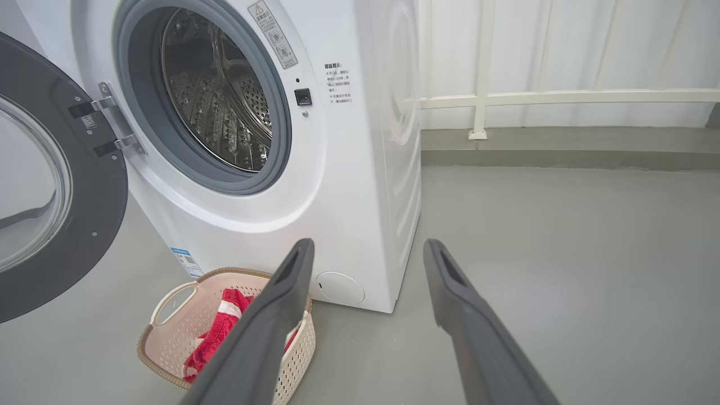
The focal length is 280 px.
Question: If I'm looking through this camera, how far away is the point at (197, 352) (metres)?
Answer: 0.481 metres

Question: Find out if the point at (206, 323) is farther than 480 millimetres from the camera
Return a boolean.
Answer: true

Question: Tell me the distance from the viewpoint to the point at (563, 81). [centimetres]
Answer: 105.4 centimetres

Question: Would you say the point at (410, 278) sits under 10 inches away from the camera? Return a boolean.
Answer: false

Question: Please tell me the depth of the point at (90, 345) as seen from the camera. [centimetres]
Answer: 68.2 centimetres

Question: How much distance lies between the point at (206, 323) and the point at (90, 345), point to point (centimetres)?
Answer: 36.3 centimetres

